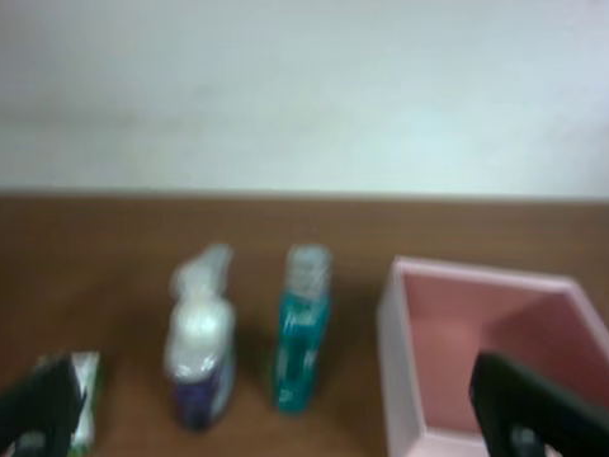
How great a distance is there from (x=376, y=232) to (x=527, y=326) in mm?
239

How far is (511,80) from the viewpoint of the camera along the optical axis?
2.036 ft

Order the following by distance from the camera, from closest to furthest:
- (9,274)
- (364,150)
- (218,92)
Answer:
(9,274)
(218,92)
(364,150)

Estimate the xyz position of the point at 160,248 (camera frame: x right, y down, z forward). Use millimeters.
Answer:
(-202, 27, 566)

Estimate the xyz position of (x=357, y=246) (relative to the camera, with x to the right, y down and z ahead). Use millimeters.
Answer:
(76, 27, 611)

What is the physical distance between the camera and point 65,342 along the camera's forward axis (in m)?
0.431

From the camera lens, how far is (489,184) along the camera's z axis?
735 mm

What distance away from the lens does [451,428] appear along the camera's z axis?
1.318 feet

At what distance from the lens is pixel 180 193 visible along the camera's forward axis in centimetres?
67.7

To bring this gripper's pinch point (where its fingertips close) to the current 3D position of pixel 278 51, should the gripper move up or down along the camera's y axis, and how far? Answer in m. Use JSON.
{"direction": "up", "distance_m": 0.275}

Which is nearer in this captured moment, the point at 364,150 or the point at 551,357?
the point at 551,357

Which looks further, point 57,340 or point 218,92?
point 218,92

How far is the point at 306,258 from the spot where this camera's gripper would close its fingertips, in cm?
21.9

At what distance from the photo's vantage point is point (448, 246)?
2.078 feet

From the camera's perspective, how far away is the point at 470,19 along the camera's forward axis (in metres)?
0.561

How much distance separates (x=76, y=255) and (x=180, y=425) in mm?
292

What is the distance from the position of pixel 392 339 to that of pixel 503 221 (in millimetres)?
389

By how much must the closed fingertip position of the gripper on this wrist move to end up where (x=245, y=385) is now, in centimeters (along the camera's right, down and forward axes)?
(-5.4, 12.5, 32.0)

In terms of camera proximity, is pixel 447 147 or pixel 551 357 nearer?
pixel 551 357

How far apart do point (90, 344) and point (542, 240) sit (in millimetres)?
662

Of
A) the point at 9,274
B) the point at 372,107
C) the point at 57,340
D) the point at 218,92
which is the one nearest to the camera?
the point at 57,340

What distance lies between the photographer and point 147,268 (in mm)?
531

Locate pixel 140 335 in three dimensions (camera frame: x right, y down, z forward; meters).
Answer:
(-0.183, 0.119, 0.447)

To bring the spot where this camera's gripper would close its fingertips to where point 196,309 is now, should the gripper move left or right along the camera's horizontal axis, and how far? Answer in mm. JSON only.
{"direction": "left", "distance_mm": 75}

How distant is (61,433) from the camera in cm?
8.5

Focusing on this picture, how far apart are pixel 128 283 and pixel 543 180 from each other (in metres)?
0.699

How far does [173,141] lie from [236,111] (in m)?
0.109
